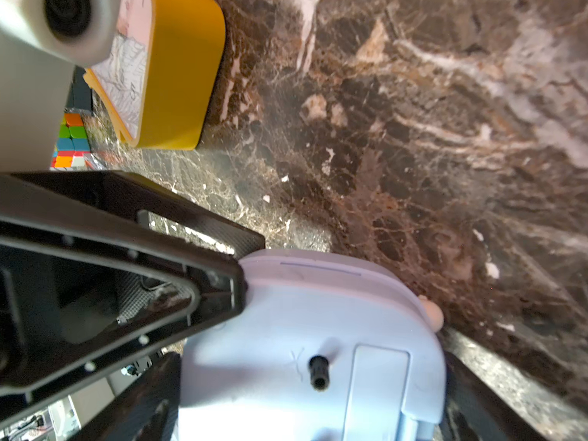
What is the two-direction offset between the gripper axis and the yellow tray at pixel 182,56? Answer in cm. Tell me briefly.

Move 7.3cm left and 9.7cm up.

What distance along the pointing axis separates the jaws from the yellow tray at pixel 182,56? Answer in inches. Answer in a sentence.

Along where the gripper points, the separation between its tips and the yellow tray at pixel 182,56 is 4.4in.

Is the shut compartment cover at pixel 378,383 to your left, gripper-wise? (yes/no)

No.

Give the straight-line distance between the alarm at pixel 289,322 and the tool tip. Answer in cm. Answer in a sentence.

From the fingertips, the distance to the alarm at pixel 289,322 comes to 2.7cm.

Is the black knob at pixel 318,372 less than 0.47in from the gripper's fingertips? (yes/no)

No.

